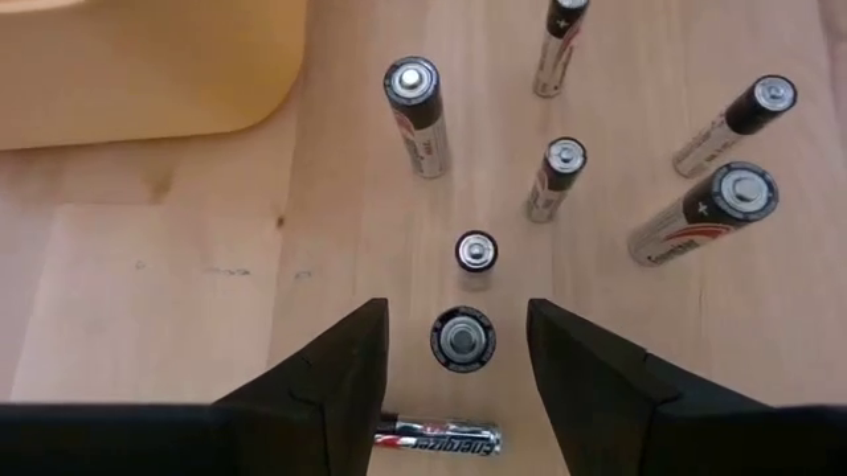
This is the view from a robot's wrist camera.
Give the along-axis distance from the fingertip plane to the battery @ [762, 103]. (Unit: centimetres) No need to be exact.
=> 1 cm.
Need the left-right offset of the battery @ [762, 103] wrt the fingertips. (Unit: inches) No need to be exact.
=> Right: 3 in.
